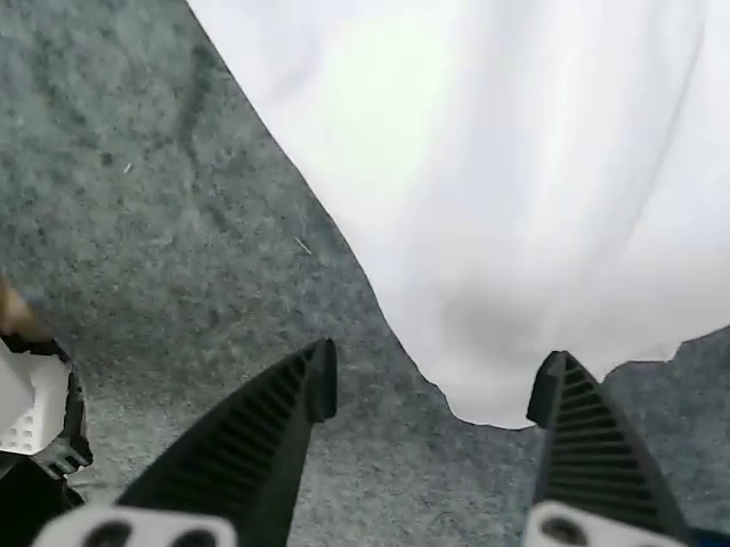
Of the spot at (248, 109) and the spot at (414, 438), which sits deeper in the scene?
=> spot at (414, 438)
Of the spot at (463, 211) and the spot at (75, 410), which sits deeper in the scene?
=> spot at (75, 410)
Of the spot at (294, 215) and the spot at (406, 460), which sits deeper in the scene?
=> spot at (406, 460)
